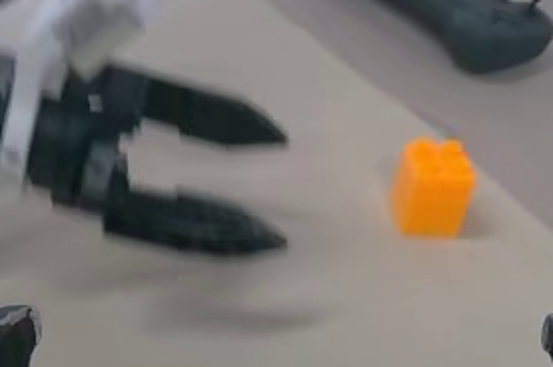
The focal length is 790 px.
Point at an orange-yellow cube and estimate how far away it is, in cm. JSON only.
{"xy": [434, 182], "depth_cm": 39.0}
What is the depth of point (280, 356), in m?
0.33
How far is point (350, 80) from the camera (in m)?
0.53
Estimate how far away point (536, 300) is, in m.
0.38
